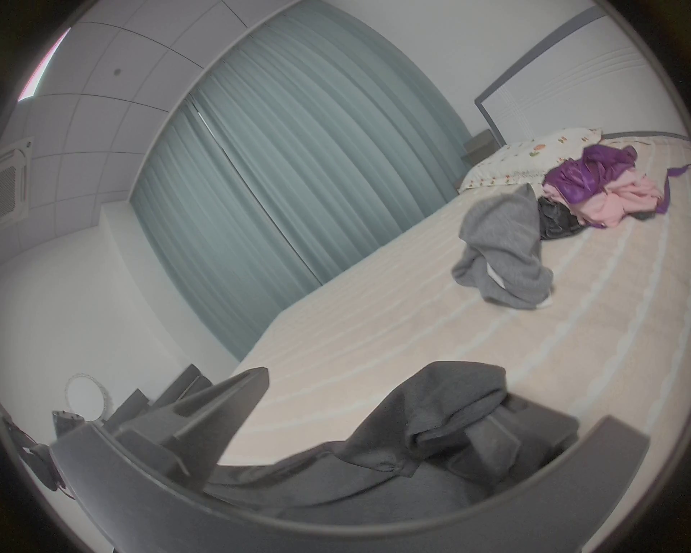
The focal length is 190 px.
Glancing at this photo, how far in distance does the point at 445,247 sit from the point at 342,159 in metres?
1.107

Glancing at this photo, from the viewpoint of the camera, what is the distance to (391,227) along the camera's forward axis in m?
1.369

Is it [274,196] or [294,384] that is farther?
[274,196]

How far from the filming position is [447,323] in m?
0.279

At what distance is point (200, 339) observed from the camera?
1.837 m

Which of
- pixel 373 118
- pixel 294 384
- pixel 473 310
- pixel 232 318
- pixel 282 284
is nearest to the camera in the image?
pixel 473 310

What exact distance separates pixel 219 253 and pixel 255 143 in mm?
1066

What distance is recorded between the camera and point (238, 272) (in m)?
1.646

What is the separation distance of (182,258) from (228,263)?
71.9 centimetres

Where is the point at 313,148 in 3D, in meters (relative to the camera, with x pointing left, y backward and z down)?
(0.236, -1.229, -0.965)

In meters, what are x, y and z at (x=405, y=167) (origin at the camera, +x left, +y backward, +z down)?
(-0.443, -1.211, -0.797)

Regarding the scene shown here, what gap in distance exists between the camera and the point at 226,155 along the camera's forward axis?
128.9 centimetres

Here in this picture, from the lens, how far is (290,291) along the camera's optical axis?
164.7cm

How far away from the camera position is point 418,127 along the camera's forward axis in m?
1.116

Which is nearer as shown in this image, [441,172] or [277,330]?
[277,330]

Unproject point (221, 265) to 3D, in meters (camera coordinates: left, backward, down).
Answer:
(1.221, -1.644, -0.117)

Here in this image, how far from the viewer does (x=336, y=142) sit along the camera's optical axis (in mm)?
1197

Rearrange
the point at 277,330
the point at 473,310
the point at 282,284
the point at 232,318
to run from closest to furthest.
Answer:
the point at 473,310 → the point at 277,330 → the point at 282,284 → the point at 232,318

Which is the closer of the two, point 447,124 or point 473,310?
point 473,310

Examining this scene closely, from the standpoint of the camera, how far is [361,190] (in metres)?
1.302

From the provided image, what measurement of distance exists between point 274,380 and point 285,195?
1325mm

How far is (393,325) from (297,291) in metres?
1.369

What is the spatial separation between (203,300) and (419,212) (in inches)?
93.65
